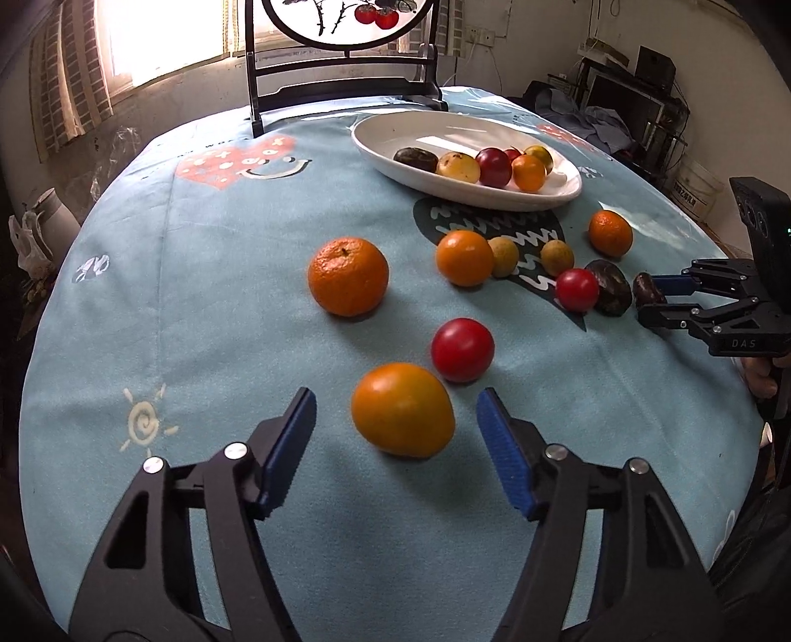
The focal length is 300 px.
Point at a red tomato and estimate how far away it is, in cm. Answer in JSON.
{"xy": [462, 346], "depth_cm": 13.2}
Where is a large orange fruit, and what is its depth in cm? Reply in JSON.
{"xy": [347, 272], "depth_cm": 14.9}
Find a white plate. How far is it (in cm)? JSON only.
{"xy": [440, 132], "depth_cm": 36.4}
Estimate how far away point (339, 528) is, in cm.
9.8
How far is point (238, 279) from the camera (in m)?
0.177
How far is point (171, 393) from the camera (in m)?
0.125
